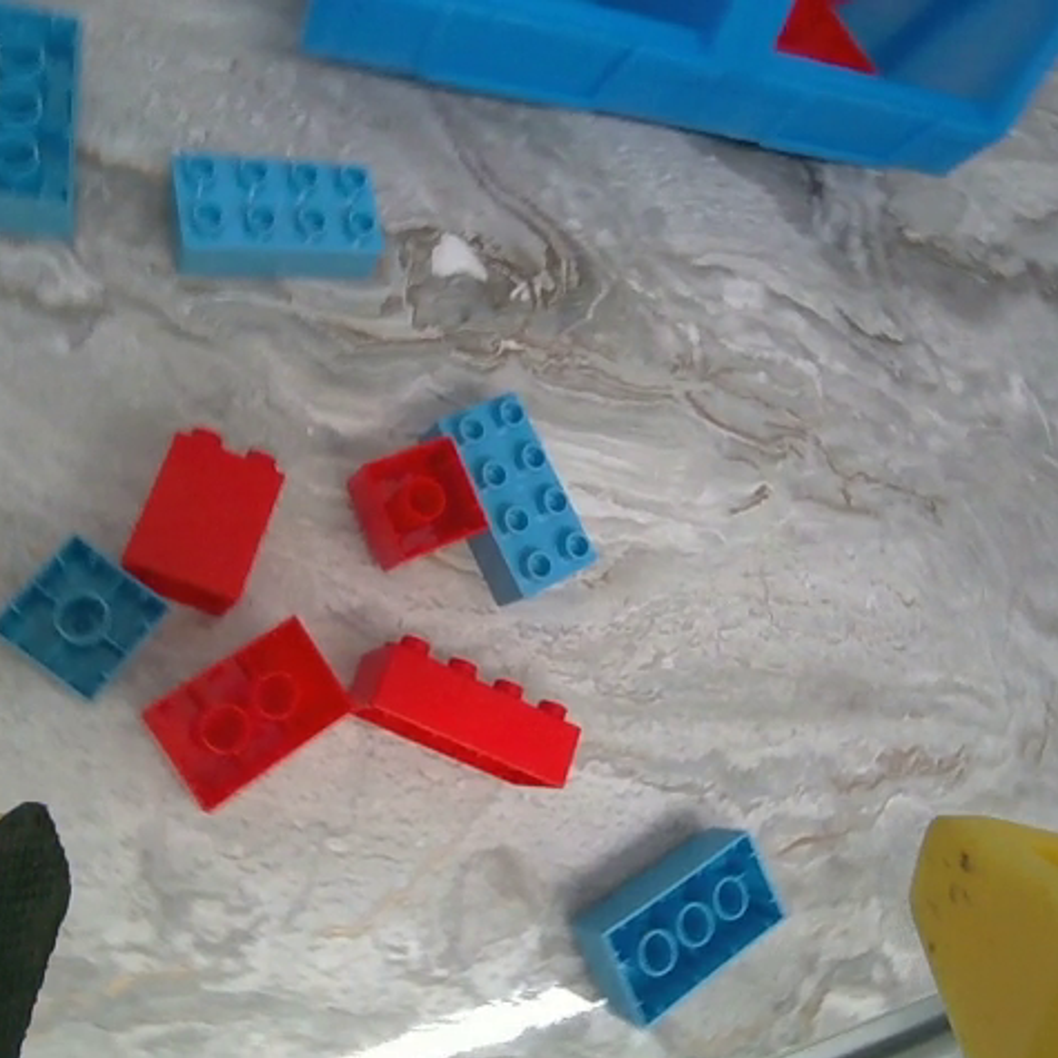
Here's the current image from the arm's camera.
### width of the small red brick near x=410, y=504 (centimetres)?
3.7 centimeters

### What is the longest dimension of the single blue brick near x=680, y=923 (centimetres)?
6.7 centimeters

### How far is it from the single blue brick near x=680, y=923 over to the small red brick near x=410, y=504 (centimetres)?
16.0 centimeters

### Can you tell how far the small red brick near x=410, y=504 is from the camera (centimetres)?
27.5 centimeters

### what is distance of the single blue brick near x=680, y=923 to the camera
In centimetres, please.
28.0 centimeters

